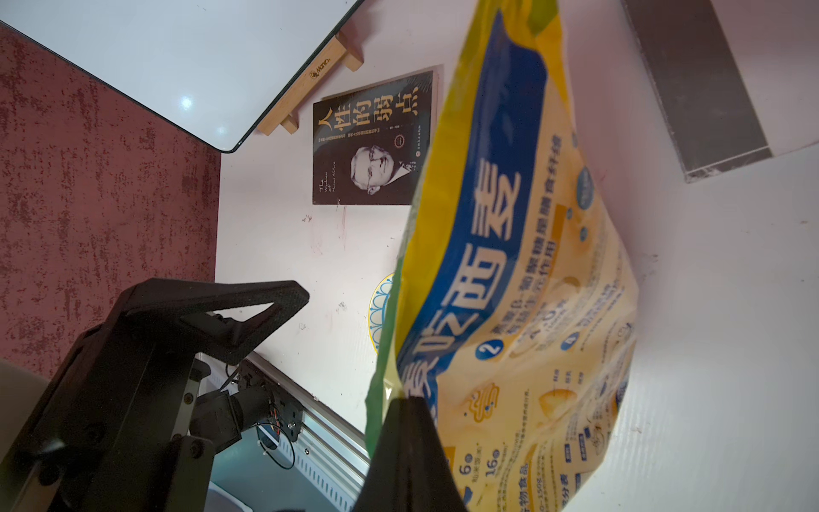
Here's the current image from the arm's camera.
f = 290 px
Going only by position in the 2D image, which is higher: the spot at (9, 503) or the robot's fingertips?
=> The robot's fingertips are higher in the 2D image.
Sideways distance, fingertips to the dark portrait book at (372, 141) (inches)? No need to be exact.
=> The side offset from the fingertips to the dark portrait book at (372, 141) works out to 2 inches left.
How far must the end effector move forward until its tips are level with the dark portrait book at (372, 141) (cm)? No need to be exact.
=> The gripper's remaining advance to be level with the dark portrait book at (372, 141) is 34 centimeters.
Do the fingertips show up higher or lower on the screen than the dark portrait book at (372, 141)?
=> The fingertips are lower in the image.
